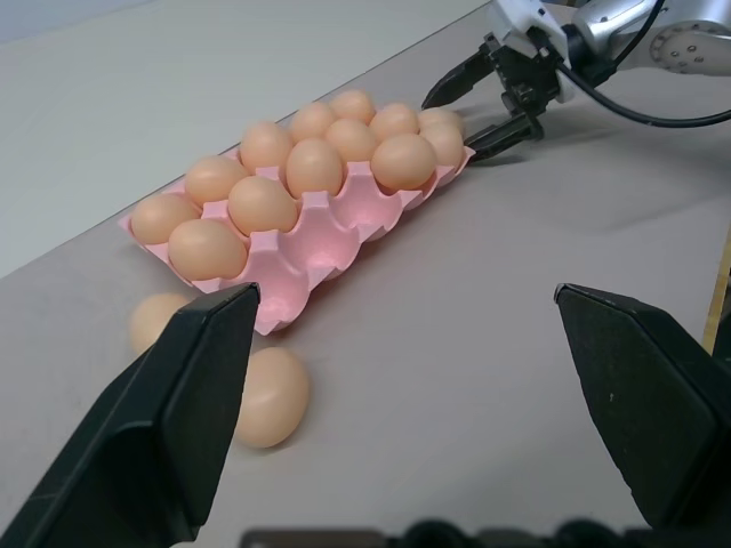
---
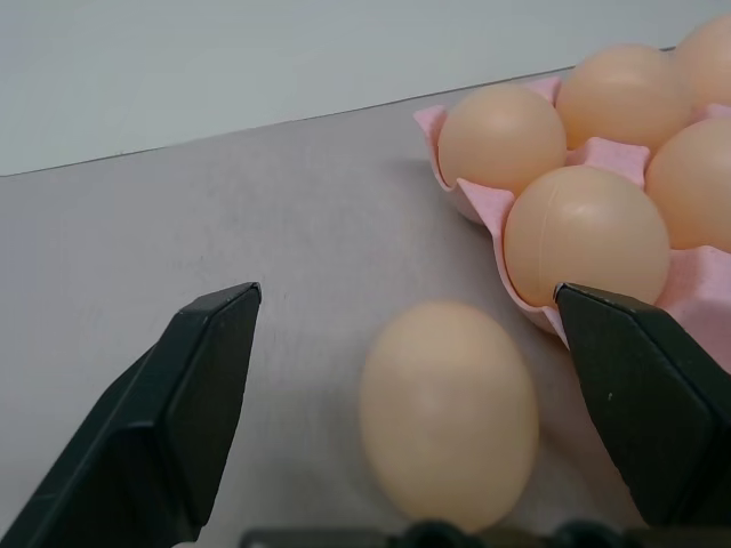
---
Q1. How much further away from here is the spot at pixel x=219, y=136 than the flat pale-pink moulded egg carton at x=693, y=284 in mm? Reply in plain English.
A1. About 77 mm further away.

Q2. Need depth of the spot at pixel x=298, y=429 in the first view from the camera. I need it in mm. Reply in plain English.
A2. 226 mm or so.

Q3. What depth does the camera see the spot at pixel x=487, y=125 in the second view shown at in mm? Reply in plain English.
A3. Its depth is about 126 mm.

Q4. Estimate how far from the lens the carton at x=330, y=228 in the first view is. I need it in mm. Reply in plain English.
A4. It's 293 mm away.

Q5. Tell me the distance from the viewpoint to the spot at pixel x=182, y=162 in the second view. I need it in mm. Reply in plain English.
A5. I'd say 176 mm.

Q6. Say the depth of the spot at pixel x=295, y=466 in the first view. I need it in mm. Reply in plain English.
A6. That's 213 mm.

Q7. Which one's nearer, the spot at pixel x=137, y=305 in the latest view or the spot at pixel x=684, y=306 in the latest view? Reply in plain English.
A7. The closer one is the spot at pixel x=684, y=306 in the latest view.

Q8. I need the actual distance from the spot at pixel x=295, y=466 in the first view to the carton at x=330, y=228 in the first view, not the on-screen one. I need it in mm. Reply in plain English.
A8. 146 mm

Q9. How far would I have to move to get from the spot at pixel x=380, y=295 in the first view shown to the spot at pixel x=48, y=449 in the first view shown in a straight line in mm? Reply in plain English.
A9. Somewhere around 193 mm.

